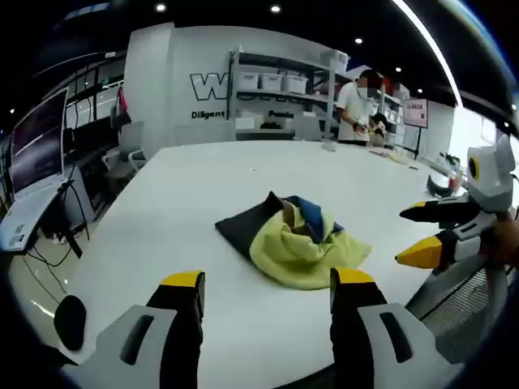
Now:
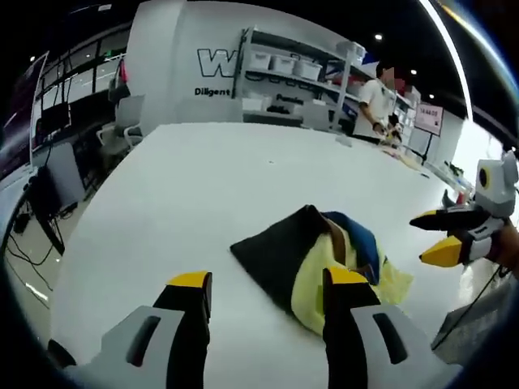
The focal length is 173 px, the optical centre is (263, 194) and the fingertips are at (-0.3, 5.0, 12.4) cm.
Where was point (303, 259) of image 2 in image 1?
[263, 227]
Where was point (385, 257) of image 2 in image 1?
[337, 226]
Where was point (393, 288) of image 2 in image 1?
[348, 252]
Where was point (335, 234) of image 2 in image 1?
[286, 208]
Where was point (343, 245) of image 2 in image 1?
[292, 216]
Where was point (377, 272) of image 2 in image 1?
[321, 234]
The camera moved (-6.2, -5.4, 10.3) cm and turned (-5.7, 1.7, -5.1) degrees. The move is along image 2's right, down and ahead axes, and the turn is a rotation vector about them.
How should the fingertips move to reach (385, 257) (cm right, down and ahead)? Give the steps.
Match in image 1: (337, 226)
Lens distortion: too large to triangulate
Depth ≈ 21.8 cm
Right of the camera ≈ 20.3 cm
Down from the camera ≈ 10.4 cm
From the fingertips = (right, down, depth) − fingertips = (20.3, 10.4, 21.8) − (-0.3, 5.0, 12.4) = (20.6, 5.4, 9.4) cm
Between the fingers? no
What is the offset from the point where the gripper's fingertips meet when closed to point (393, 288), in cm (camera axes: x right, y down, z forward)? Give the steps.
Match in image 1: (348, 252)
Lens distortion: too large to triangulate
Depth ≈ 17.5 cm
Right of the camera ≈ 19.8 cm
Down from the camera ≈ 14.2 cm
From the fingertips = (right, down, depth) − fingertips = (19.8, 14.2, 17.5) − (-0.3, 5.0, 12.4) = (20.1, 9.2, 5.1) cm
Between the fingers? no
